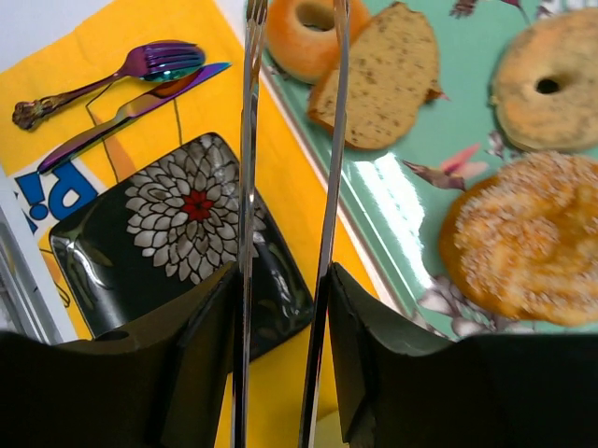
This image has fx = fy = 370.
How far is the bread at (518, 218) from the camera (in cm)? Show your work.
Physical size ≈ 10.8 cm
Endpoints: (518, 161), (518, 319)
Size in the image = 319 − 161 = 158 px
Distance = focal length × physical size ÷ size in the image = 370 × 10.8 ÷ 158 = 25.3 cm
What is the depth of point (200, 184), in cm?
33.2
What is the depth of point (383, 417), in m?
0.063
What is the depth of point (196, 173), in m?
0.330
